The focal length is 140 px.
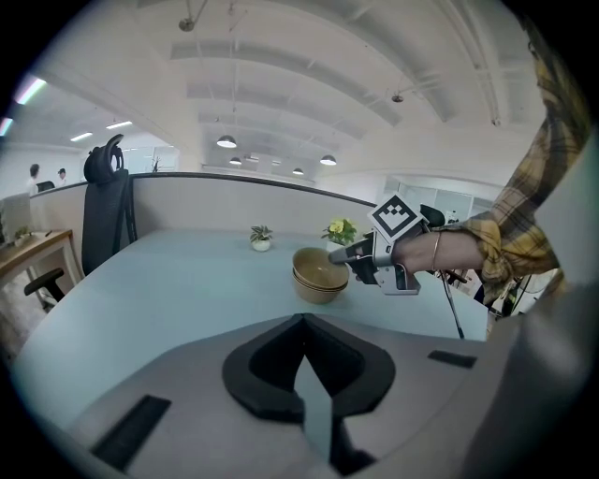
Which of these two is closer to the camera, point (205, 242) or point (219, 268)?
point (219, 268)

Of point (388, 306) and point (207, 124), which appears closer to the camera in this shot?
point (388, 306)

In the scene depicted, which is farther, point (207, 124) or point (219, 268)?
point (207, 124)

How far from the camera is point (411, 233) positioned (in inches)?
7.39

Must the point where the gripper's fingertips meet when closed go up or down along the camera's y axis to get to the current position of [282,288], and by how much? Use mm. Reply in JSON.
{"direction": "down", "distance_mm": 53}

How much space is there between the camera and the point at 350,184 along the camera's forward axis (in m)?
4.713

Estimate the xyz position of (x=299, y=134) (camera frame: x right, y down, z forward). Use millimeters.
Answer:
(-119, -3678, 4157)

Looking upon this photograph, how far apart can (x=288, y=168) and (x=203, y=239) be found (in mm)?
6119

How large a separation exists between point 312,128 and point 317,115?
58.5 centimetres

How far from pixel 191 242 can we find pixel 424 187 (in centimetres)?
549.9

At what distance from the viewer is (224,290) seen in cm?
25.6

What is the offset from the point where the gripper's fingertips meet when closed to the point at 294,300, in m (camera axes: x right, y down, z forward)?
(-0.024, 0.068, 0.161)

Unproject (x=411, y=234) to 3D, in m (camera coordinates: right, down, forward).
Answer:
(0.170, -0.010, 0.188)

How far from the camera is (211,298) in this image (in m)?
0.226

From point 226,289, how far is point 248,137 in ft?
19.214

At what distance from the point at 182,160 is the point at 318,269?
557.3 cm

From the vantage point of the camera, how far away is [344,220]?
48.4 cm

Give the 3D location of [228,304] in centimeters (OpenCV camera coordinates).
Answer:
(-13.4, 11.6, 22.6)

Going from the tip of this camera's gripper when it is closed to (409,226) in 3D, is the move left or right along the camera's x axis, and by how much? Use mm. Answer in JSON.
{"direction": "right", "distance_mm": 149}

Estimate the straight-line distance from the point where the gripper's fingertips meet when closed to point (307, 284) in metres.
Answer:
0.137

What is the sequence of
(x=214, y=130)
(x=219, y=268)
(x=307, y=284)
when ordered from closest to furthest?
(x=307, y=284) < (x=219, y=268) < (x=214, y=130)

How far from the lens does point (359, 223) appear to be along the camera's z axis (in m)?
0.922

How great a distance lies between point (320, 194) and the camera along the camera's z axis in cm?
75.0

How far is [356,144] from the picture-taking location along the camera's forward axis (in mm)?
4156

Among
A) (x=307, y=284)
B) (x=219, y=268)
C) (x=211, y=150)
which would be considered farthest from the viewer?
(x=211, y=150)

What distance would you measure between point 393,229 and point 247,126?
218.73 inches

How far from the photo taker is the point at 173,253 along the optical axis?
13.22 inches
